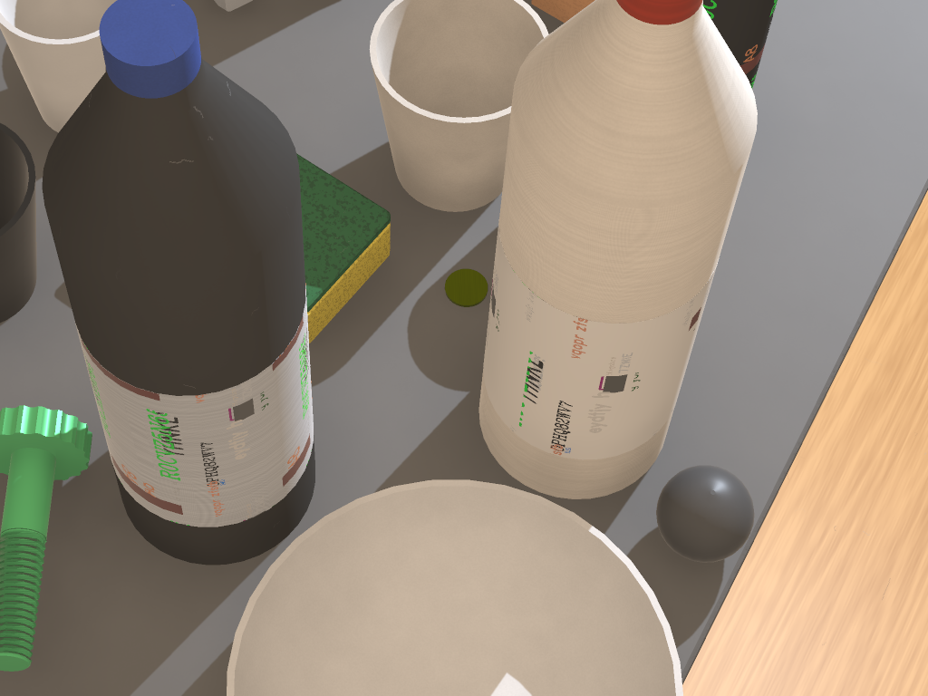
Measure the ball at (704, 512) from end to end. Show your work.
Physical size ≈ 4.2 cm
Endpoints: (659, 495), (750, 531)
Size in pixels = sqrt((750 - 659)^2 + (531 - 495)^2) = 98 px
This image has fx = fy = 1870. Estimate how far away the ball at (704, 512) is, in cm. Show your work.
Depth = focal length * physical size / size in pixels = 1870 * 4.2 / 98 = 80.1 cm
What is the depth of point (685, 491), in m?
0.81
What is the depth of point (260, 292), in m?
0.65
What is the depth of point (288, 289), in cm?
67.3
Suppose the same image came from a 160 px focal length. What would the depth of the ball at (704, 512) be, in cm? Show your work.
Depth = focal length * physical size / size in pixels = 160 * 4.2 / 98 = 6.9 cm
